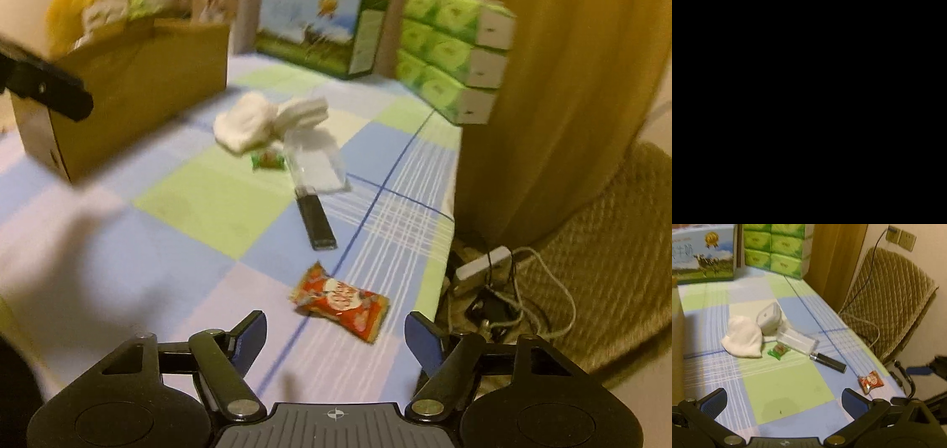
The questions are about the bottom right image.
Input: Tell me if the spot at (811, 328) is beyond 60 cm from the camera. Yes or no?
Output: No.
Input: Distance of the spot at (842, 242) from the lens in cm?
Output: About 83.3 cm.
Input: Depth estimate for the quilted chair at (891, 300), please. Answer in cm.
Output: About 76.8 cm.
